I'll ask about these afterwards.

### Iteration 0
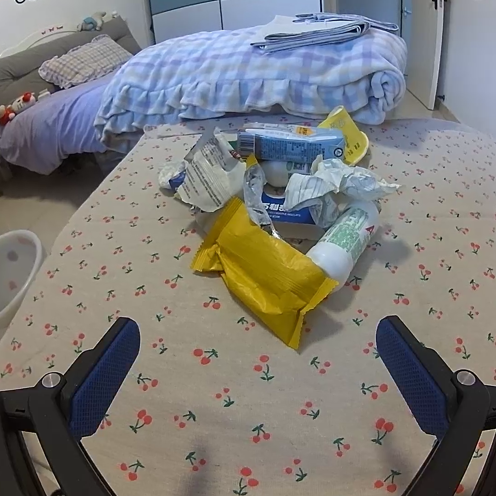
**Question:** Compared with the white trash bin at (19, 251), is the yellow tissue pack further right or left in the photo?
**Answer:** right

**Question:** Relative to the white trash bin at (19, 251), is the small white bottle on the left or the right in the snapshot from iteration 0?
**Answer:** right

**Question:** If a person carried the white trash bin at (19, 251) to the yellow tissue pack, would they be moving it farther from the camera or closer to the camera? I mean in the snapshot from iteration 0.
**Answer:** closer


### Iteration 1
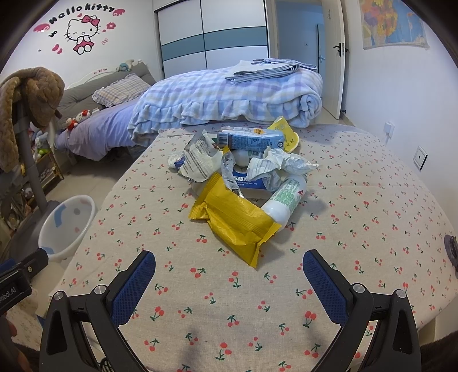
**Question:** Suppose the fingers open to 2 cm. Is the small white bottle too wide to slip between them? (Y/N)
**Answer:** Y

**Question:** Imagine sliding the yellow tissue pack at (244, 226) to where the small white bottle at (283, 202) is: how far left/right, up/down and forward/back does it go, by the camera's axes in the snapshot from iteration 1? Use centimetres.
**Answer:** right: 4.9 cm, then up: 2.7 cm, then forward: 1.5 cm

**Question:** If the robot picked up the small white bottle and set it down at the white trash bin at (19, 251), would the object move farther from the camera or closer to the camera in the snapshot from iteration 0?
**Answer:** farther

